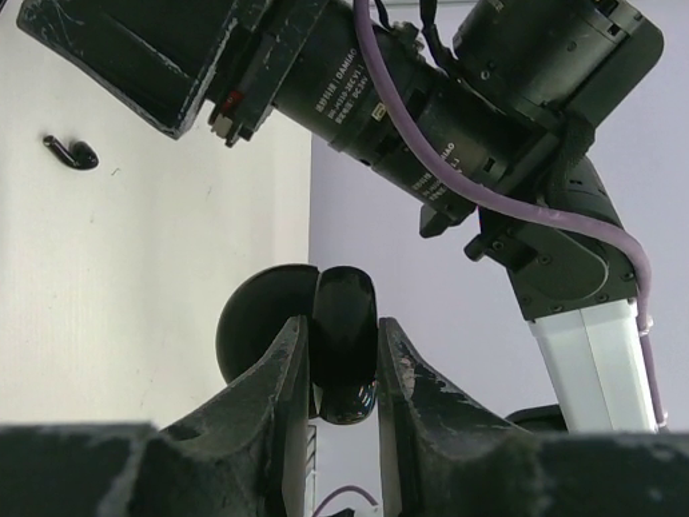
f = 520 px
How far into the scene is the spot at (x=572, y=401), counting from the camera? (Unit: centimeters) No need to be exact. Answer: 32 cm or so.
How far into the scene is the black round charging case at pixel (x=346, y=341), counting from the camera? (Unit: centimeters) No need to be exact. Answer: 14 cm or so.
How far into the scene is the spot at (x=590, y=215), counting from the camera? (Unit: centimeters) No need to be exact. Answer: 24 cm or so.
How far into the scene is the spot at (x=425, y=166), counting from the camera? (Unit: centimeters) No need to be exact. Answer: 24 cm or so.
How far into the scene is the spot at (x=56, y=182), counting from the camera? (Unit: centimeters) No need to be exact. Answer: 28 cm or so.
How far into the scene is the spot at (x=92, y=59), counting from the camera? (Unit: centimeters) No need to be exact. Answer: 21 cm or so.
